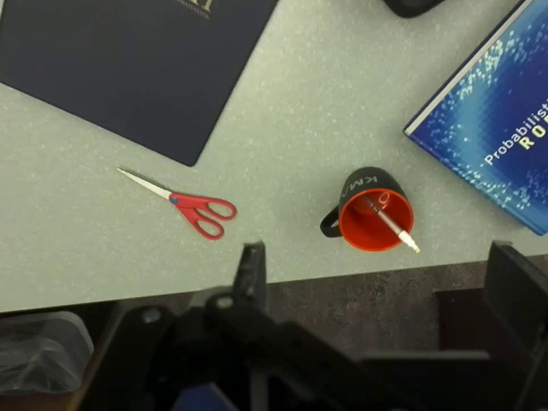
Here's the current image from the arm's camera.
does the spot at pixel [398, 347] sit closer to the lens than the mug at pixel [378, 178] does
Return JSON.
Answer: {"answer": false}
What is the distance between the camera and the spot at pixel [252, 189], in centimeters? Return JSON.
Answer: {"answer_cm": 59.0}
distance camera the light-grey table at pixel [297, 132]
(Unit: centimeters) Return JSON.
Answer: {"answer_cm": 54.2}
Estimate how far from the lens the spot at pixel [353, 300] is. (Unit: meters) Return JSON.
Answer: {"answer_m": 1.638}
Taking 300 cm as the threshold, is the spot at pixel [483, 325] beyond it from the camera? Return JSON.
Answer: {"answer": false}
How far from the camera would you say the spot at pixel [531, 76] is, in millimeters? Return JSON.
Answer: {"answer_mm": 447}
